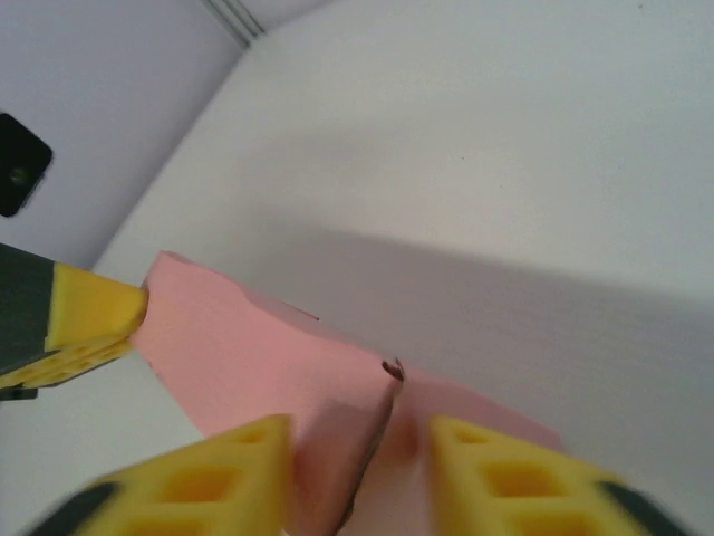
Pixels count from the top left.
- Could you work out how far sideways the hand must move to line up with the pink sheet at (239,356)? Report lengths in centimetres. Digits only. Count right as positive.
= -3.7
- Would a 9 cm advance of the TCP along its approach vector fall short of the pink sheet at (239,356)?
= no
